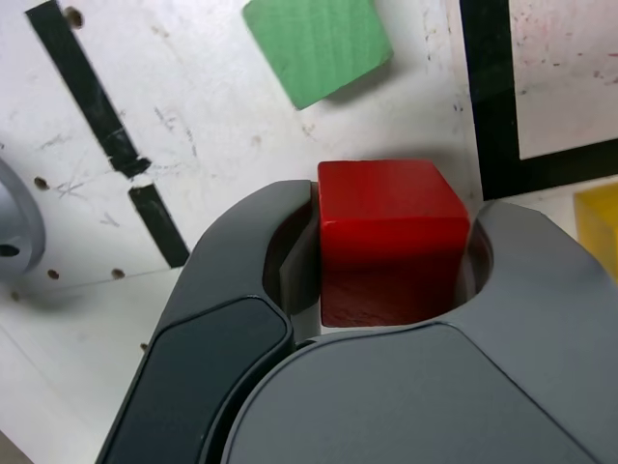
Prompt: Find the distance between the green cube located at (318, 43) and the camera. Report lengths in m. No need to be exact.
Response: From where the picture was taken, the green cube located at (318, 43) is about 0.13 m away.

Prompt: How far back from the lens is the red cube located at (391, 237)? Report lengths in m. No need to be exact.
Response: The z-distance from the camera to the red cube located at (391, 237) is 0.09 m.

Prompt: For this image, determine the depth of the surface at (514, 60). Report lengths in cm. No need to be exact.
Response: The camera sees the surface at (514, 60) at a depth of 16 cm.

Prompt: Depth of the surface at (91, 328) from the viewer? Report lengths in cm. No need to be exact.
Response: From the lens, the surface at (91, 328) is about 29 cm away.

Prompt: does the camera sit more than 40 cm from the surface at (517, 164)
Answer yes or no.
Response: no

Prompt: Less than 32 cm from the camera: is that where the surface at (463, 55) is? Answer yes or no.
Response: yes

